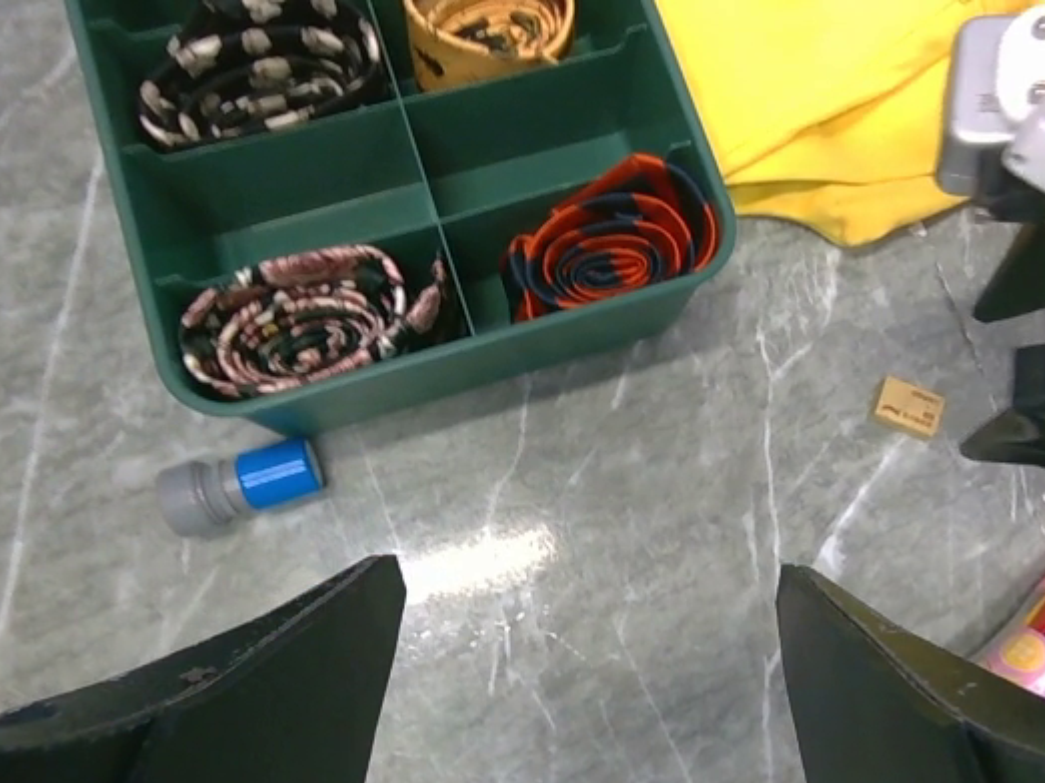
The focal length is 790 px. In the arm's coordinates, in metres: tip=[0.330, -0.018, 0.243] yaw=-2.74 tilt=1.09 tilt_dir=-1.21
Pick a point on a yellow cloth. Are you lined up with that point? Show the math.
Yellow cloth: at (815, 91)
Spot straight below the gripper: (570, 621)
Gap right in the image ≈ 0.115 m
Gap up in the image ≈ 0.263 m
Image right, in the arm's axes = (cos(yaw), sin(yaw)) = (cos(-2.74), sin(-2.74)) = (-0.920, -0.391)
Image up, in the arm's axes = (-sin(yaw), cos(yaw)) = (0.391, -0.920)
Move = gap right * image right + gap up * image up = 0.115 * (-0.920, -0.391) + 0.263 * (0.391, -0.920) = (-0.003, -0.287) m
Target = tip + move = (0.330, -0.018) + (-0.003, -0.287) = (0.327, -0.305) m
Length of the move = sqrt((-0.003)^2 + (-0.287)^2) = 0.287 m
Lined up (within 0.02 m)? 0.287 >= 0.02, so no
